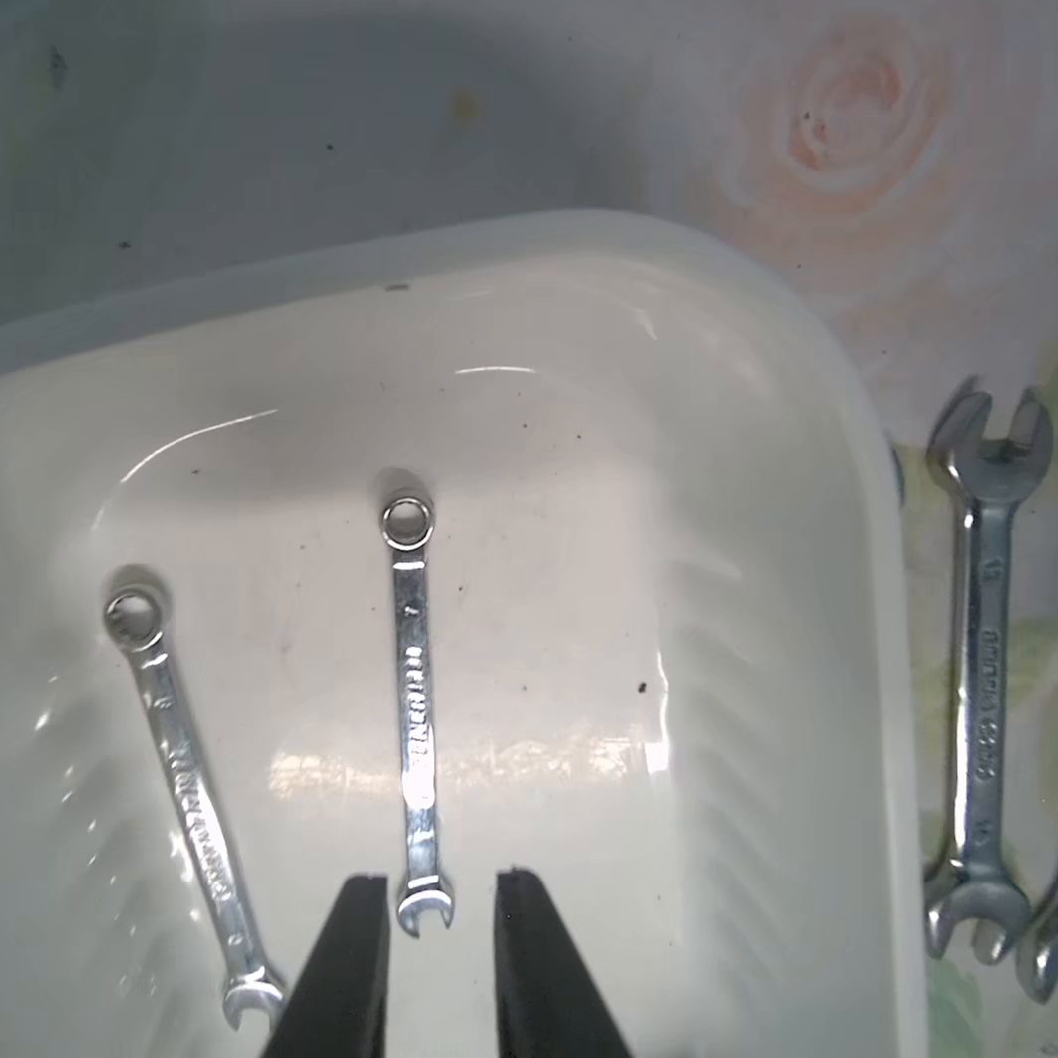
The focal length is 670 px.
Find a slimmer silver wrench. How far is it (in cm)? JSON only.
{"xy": [133, 615], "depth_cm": 15.8}
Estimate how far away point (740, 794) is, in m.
0.18
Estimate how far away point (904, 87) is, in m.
0.15
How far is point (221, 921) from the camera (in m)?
0.17
